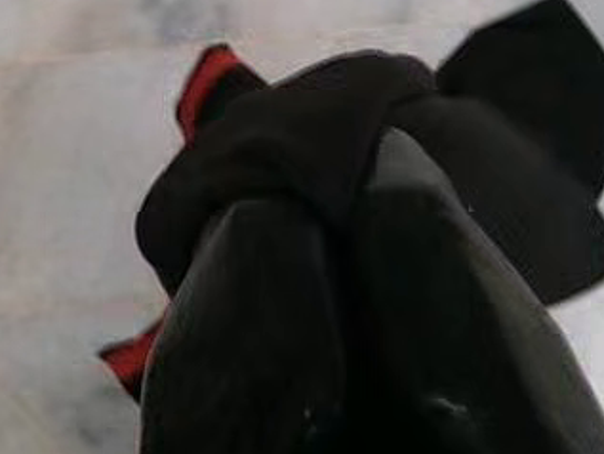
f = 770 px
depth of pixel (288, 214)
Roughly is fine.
71 mm
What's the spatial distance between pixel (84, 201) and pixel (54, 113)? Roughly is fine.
89 mm
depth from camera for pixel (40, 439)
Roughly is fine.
669 mm
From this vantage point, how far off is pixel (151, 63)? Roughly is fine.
678 mm
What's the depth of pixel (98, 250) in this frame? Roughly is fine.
672 mm
